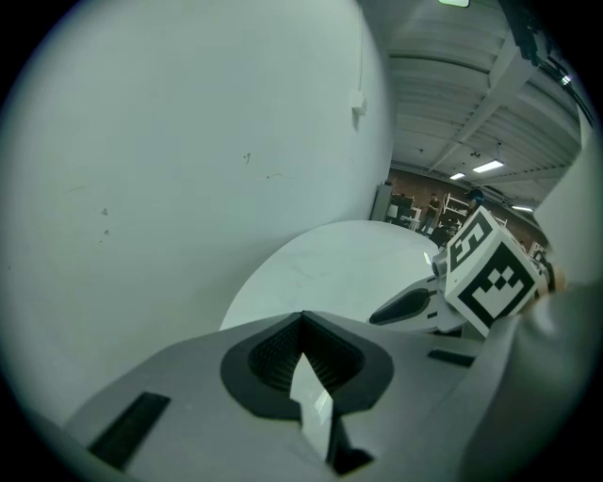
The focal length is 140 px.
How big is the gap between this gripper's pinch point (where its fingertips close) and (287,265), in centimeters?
20.6

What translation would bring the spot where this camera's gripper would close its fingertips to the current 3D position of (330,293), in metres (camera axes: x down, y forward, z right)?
(0.041, 0.142, 0.047)

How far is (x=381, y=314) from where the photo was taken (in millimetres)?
172

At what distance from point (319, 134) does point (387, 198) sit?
1.305 m

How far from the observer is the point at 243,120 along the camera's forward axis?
0.204 metres

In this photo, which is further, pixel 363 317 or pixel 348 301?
pixel 348 301

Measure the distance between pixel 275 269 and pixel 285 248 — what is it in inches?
3.98

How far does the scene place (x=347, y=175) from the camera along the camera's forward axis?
64.8cm

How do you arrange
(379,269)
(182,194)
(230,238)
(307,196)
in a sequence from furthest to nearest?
1. (307,196)
2. (379,269)
3. (230,238)
4. (182,194)

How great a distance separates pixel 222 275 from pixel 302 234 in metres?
0.285

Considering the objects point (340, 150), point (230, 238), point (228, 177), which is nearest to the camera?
point (228, 177)

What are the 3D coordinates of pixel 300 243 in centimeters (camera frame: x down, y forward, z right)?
(0.3, 42.4, -0.2)

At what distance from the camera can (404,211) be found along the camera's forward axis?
10.712 ft

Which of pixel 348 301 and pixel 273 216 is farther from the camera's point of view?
pixel 273 216

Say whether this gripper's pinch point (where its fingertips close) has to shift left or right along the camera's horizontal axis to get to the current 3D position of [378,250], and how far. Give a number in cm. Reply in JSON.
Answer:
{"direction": "right", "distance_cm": 25.5}

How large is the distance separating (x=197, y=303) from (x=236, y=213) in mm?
210

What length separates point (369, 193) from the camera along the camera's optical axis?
117.6 cm

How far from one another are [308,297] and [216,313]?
242 millimetres

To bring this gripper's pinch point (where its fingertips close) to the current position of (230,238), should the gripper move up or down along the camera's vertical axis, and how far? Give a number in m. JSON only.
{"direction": "up", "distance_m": 0.061}

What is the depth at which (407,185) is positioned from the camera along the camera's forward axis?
15.022 ft

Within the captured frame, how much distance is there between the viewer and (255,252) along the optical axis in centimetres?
35.2

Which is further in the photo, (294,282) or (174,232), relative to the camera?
(294,282)

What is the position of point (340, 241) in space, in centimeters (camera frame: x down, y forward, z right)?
(-0.3, 47.9, 13.7)

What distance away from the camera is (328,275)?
11.85 inches

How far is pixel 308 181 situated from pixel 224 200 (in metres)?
0.272

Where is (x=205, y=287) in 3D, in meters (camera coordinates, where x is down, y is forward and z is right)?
(0.095, 0.261, -0.199)

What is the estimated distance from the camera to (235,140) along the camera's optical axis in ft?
0.693
